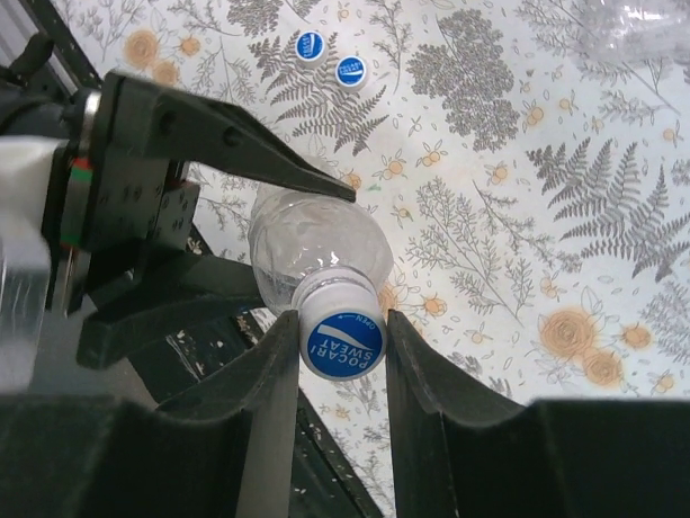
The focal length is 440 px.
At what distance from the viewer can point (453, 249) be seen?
15.84 inches

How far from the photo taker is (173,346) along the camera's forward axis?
457mm

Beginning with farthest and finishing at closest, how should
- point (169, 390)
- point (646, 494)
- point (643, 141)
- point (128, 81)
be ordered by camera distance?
point (169, 390), point (643, 141), point (128, 81), point (646, 494)

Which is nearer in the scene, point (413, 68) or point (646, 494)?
point (646, 494)

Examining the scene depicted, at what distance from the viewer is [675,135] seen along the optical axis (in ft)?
1.203

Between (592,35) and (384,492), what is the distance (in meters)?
0.453

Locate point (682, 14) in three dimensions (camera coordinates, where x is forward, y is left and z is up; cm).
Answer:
(36.2, -28.0, 20.3)

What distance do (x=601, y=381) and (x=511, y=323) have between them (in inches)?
3.54

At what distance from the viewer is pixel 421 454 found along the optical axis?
0.060 m

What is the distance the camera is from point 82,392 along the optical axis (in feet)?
1.571

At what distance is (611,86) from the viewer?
0.376 metres

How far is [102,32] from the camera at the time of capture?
0.471 meters

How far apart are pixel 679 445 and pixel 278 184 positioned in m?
0.180

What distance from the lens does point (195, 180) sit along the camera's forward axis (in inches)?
17.75

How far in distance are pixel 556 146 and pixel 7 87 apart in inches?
15.09

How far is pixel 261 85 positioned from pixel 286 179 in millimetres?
281

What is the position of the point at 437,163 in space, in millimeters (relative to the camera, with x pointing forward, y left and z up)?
(404, -84, 87)

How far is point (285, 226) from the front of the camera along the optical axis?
18.5 centimetres

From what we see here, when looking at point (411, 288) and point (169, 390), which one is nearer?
point (411, 288)

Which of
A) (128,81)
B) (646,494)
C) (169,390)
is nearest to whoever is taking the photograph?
(646,494)

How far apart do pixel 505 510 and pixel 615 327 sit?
1.327 feet

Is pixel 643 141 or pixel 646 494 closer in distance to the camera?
pixel 646 494

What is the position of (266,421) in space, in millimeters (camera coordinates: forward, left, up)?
(68, 12, -25)
